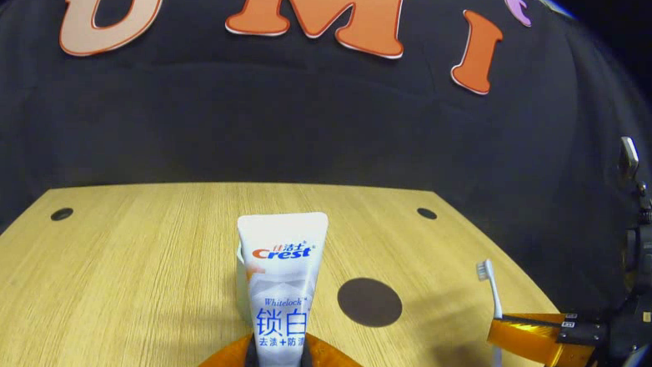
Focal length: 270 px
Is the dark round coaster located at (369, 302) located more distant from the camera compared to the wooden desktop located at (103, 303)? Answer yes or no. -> yes
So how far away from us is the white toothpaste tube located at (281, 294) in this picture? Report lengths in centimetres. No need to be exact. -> approximately 11 centimetres
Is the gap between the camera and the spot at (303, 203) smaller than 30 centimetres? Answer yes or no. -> no
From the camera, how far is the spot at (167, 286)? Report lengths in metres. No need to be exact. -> approximately 0.24 metres
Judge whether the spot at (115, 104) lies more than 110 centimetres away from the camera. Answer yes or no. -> no
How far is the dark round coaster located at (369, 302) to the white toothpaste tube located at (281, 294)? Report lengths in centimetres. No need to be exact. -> approximately 22 centimetres
